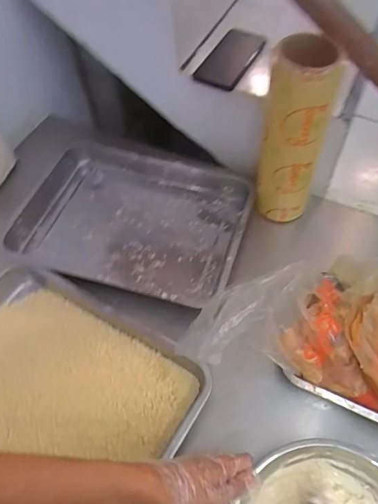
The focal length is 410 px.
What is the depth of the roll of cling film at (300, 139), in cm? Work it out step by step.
Edge pixels: (315, 34), (277, 222)
Actual size: about 30.7 cm
Apparent size = sqrt((315 - 277)^2 + (222 - 34)^2) = 192 px
Depth = focal length * actual size / apparent size = 410 * 30.7 / 192 = 65.6 cm
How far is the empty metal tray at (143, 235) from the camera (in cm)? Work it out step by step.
Edge pixels: (32, 193), (238, 246)
Actual size: about 38.9 cm
Apparent size = sqrt((238 - 32)^2 + (246 - 193)^2) = 213 px
Depth = focal length * actual size / apparent size = 410 * 38.9 / 213 = 74.9 cm
